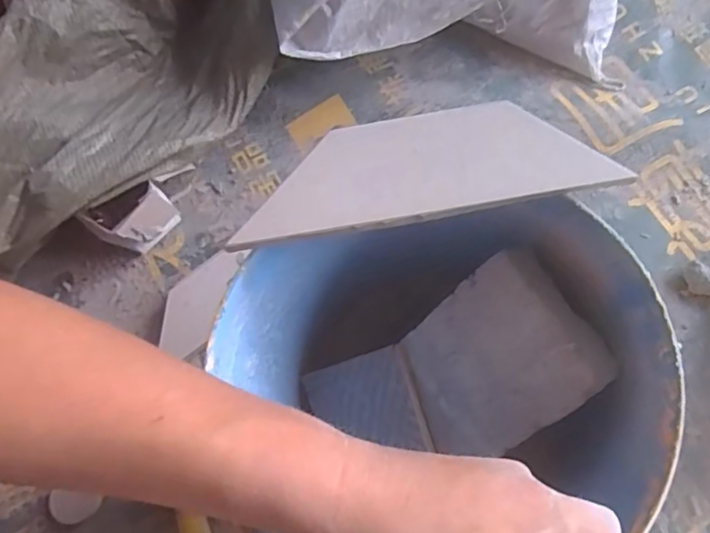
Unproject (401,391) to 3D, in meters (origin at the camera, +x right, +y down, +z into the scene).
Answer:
(0.033, 0.086, 0.381)

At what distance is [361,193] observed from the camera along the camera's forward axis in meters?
0.298

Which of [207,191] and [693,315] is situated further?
[207,191]

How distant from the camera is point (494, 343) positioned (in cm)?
34.1

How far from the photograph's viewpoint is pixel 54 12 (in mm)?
535

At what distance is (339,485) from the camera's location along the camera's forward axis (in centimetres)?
22.3

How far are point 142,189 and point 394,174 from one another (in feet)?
1.040

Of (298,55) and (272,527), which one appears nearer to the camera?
(272,527)

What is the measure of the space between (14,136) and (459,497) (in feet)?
1.670

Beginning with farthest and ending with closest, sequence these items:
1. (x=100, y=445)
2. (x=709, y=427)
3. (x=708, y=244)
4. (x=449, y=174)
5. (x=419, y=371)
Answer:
(x=708, y=244)
(x=709, y=427)
(x=419, y=371)
(x=449, y=174)
(x=100, y=445)

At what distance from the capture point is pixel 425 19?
54.2cm

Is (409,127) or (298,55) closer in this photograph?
(409,127)

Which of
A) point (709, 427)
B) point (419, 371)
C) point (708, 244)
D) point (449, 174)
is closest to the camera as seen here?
point (449, 174)

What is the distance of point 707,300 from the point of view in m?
0.497

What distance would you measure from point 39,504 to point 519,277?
46.8 centimetres

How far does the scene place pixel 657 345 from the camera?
27.8 centimetres

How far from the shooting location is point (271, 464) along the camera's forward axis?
220 millimetres

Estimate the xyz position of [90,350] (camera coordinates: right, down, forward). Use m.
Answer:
(-0.100, 0.032, 0.229)

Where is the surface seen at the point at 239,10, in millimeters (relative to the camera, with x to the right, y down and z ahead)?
(-107, -244, 555)

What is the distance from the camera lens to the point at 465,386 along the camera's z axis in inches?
14.06

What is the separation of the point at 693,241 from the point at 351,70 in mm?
395

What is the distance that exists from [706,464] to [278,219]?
0.428m

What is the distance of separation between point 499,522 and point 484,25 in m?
0.495
